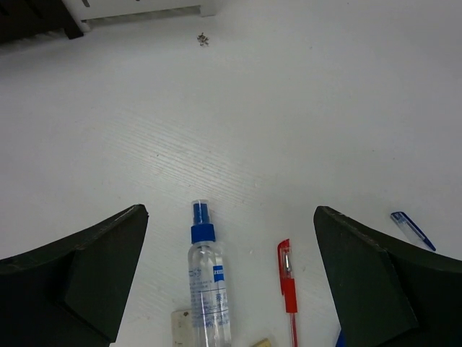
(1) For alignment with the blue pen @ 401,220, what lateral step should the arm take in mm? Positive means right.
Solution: 174
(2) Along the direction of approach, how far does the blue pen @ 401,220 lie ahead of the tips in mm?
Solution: 69
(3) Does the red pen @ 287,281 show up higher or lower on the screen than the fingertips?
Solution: Lower.
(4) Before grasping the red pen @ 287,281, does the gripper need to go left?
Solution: No.
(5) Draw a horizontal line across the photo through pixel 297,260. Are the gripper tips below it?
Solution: No.
